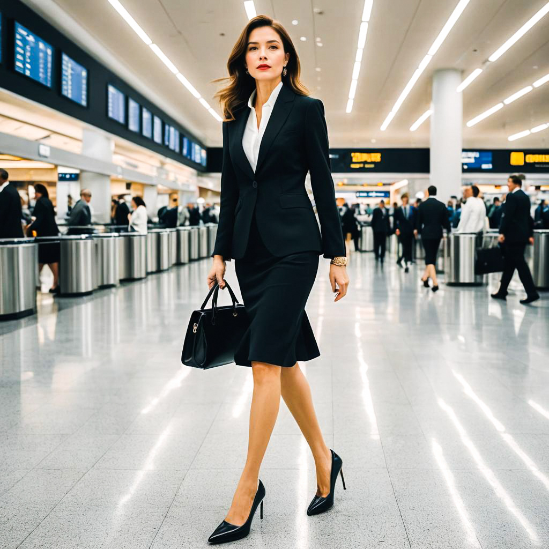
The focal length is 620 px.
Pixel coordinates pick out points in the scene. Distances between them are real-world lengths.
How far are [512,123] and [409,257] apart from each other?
30.9 ft

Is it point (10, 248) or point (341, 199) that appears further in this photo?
point (341, 199)

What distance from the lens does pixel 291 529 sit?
195 centimetres

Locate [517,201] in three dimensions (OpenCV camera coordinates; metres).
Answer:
(3.15, -0.95, 8.03)

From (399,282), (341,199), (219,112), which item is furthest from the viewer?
(341,199)

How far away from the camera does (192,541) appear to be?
1.88 m

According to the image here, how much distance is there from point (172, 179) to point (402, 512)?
1978cm

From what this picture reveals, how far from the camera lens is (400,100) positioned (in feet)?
56.7

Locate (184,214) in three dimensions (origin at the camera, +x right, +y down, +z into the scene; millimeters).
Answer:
(-2456, -1640, 16828)

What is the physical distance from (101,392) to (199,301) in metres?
4.50

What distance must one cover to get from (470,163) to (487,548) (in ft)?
80.1

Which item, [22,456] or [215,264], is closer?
[215,264]

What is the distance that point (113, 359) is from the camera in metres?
4.61

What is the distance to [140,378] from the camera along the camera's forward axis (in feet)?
13.2

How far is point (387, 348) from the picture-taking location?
499cm

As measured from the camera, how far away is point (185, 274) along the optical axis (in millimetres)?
12539

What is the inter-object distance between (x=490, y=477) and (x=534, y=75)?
46.3 ft

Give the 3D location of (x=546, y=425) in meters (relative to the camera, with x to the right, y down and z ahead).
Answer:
(1.33, 0.74, 3.02)

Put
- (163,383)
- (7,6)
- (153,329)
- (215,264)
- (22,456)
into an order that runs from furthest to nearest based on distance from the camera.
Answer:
(7,6) > (153,329) > (163,383) > (22,456) > (215,264)

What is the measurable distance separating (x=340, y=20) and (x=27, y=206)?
8.52 m

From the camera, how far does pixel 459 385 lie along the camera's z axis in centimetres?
381

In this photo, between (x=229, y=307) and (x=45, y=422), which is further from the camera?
(x=45, y=422)

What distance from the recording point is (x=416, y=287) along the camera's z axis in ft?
32.6
